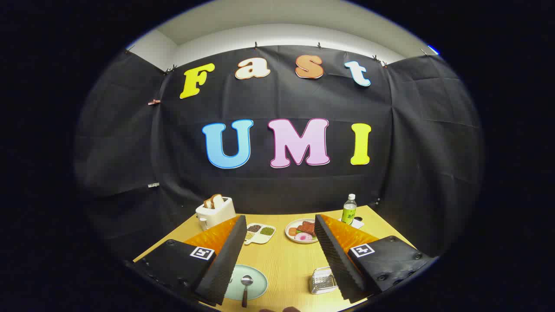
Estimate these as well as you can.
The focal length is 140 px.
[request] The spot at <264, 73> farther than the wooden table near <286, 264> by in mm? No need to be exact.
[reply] 364
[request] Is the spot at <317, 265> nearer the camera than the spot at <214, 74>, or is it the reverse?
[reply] spot at <317, 265>
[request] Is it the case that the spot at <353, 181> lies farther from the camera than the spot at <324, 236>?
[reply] Yes
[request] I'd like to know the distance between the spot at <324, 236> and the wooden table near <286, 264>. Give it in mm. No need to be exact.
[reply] 444
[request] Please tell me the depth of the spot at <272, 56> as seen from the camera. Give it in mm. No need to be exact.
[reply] 720
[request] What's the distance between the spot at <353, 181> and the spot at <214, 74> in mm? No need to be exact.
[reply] 1270
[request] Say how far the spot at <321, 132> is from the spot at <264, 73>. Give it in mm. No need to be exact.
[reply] 579
